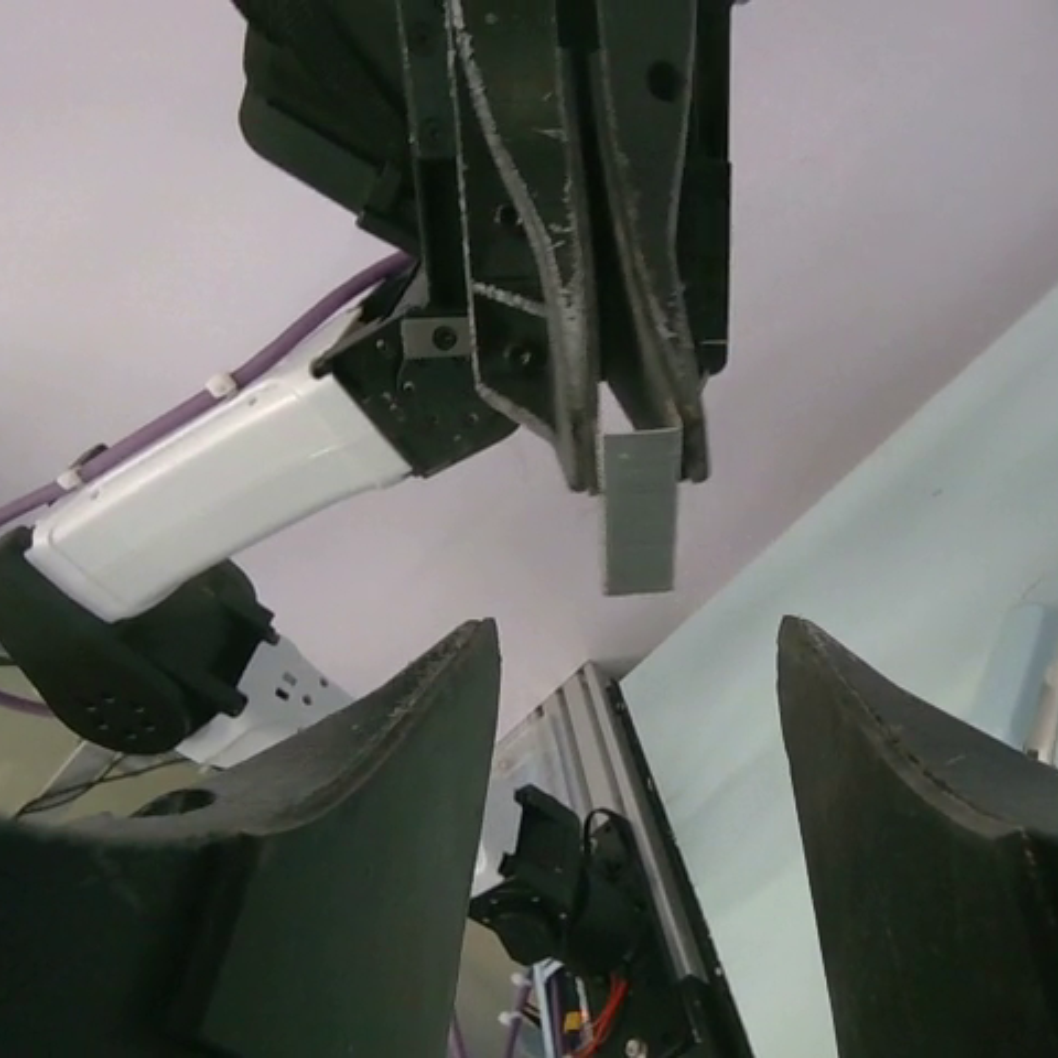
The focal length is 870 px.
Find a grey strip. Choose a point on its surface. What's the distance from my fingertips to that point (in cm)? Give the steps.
Where the fingertips would meet: pixel (635, 632), depth: about 14.9 cm
Grey strip: pixel (640, 525), depth: about 15.0 cm
Forward = object depth - fingertip depth = 15.0 - 14.9 = 0.1 cm
Right of the fingertips: about 0.1 cm
Down from the fingertips: about -1.8 cm
Straight-line distance = sqrt(forward^2 + right^2 + down^2) = sqrt(0.1^2 + 0.1^2 + (-1.8)^2) = 1.8 cm
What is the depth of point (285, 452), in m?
0.339
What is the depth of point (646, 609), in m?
0.856
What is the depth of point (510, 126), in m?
0.173
